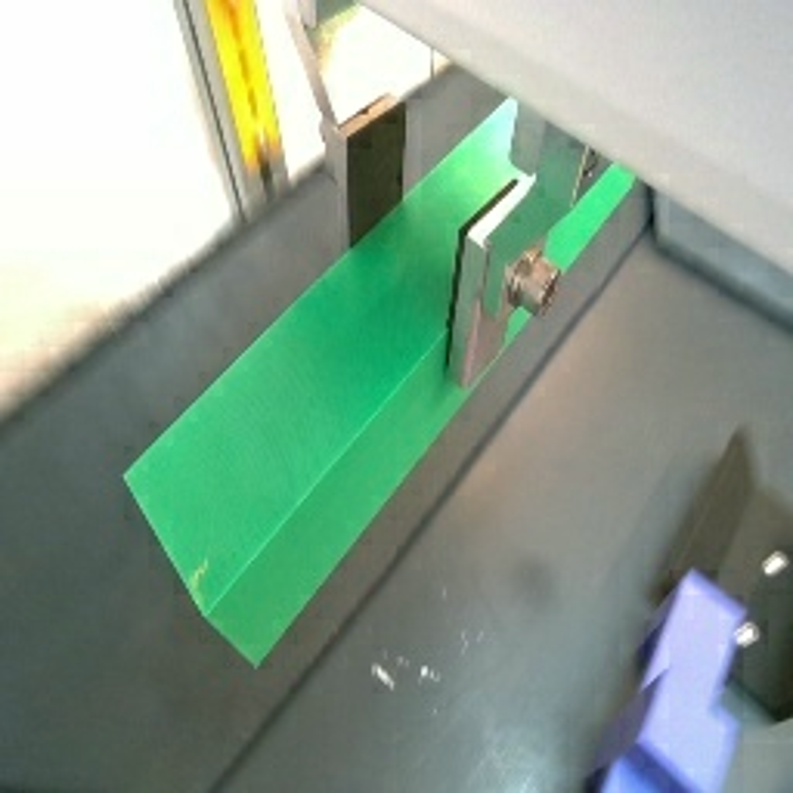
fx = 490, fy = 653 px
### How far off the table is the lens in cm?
roughly 34.4 centimetres

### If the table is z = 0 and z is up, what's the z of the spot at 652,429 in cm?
roughly 0.0 centimetres

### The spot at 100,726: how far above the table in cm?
roughly 5.7 centimetres

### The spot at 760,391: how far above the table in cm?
roughly 0.0 centimetres

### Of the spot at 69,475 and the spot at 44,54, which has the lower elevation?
the spot at 69,475

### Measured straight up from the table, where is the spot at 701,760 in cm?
roughly 10.0 centimetres

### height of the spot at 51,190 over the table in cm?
roughly 18.3 centimetres

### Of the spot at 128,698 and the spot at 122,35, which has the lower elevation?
the spot at 128,698

